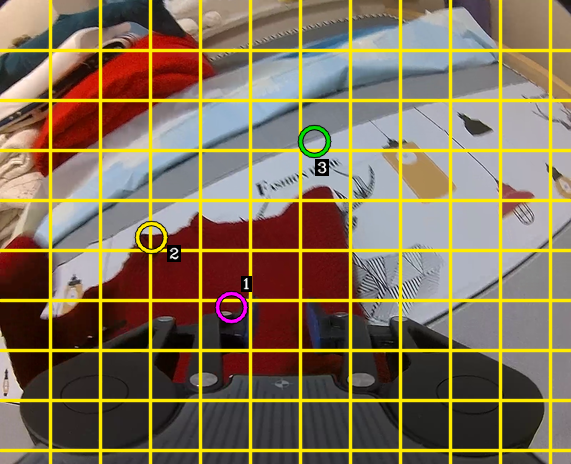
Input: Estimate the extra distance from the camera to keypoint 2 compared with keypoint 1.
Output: Approx. 95mm
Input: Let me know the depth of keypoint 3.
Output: Approx. 414mm
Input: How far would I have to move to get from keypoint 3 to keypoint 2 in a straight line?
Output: Approx. 302mm
